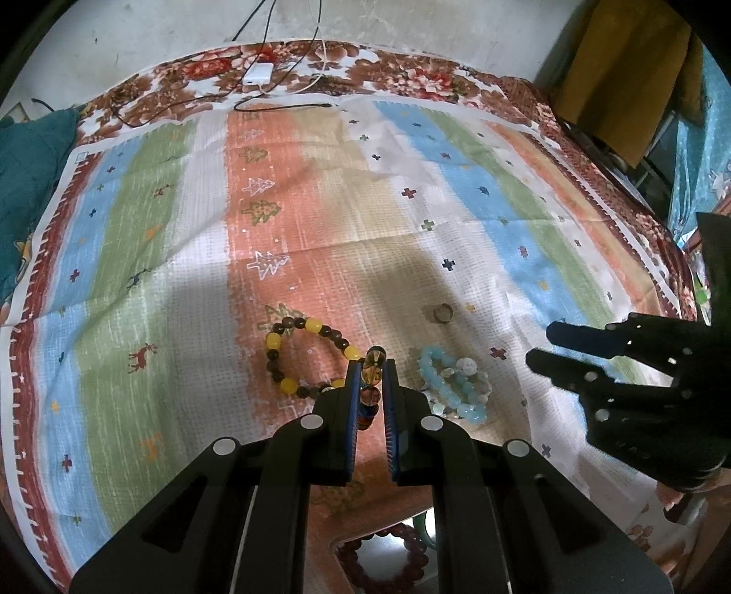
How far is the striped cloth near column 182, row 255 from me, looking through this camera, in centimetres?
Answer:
23.0 centimetres
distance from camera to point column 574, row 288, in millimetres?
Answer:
348 millimetres
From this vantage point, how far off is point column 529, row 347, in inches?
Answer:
10.8 inches
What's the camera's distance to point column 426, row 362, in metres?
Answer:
0.245 metres
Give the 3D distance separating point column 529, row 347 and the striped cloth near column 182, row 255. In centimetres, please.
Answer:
37.6 centimetres
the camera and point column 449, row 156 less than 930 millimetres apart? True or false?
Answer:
true
